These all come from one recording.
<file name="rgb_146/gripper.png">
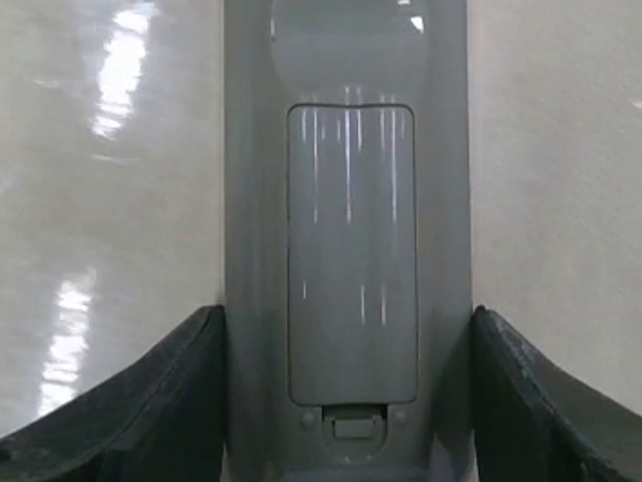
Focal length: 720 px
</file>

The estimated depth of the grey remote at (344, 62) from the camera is 13.4 cm.
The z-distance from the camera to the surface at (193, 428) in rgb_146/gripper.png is 10.1 cm.
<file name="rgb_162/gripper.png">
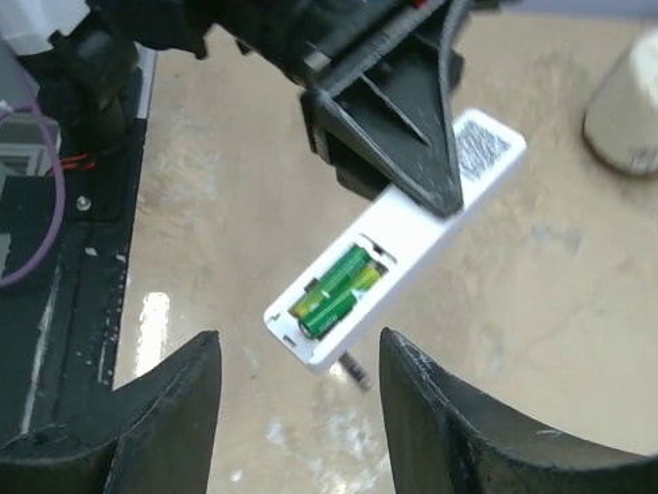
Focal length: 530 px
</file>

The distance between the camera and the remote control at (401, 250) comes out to 23.9 cm.
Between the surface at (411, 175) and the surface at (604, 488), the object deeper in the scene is the surface at (411, 175).
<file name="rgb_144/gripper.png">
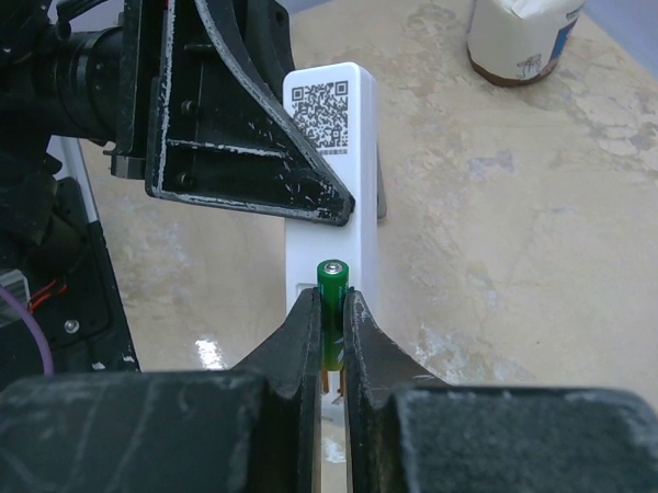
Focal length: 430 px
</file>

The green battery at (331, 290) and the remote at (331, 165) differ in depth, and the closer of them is the green battery.
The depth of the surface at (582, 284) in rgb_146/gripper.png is 15.6 cm.
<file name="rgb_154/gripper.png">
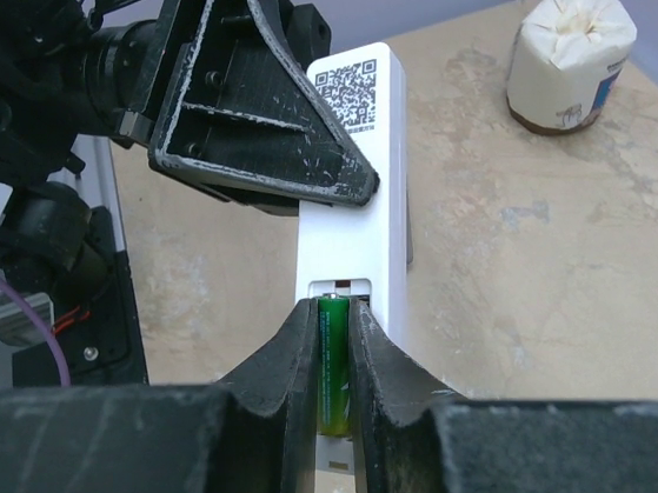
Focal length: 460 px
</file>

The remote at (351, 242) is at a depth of 15.5 cm.
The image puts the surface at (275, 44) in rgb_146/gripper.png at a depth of 13.4 cm.
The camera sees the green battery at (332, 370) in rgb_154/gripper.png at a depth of 13.8 cm.
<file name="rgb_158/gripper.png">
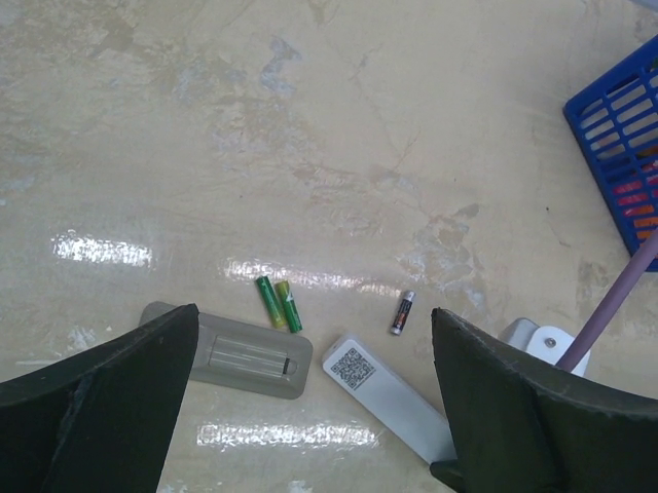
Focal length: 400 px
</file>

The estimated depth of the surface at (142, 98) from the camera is 32.8 cm.
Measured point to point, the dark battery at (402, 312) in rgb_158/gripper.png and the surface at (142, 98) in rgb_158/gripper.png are 28.8 cm apart.
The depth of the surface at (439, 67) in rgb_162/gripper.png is 26.3 cm.
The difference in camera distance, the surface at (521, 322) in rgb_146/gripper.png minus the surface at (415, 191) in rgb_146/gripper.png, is 2.2 cm.
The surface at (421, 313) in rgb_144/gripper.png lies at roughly 42.9 cm from the camera.
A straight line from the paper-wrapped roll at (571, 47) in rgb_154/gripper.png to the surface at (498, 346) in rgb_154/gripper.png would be 31.8 cm long.
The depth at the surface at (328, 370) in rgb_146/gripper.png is 13.0 cm.
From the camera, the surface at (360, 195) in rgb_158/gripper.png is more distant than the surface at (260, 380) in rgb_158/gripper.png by 7.9 cm.
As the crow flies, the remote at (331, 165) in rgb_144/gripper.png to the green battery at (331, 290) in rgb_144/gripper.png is 5.7 cm.
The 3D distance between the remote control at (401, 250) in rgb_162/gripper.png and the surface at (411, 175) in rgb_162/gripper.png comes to 3.5 cm.
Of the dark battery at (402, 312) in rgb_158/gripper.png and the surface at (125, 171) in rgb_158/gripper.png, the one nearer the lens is the surface at (125, 171) in rgb_158/gripper.png.
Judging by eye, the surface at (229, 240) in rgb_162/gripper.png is 51.8 cm from the camera.
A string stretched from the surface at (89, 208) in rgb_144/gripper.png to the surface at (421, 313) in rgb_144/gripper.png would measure 39.1 cm.
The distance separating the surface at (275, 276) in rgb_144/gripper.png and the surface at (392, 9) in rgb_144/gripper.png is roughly 43.4 cm.
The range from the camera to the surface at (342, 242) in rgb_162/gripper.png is 24.4 cm.
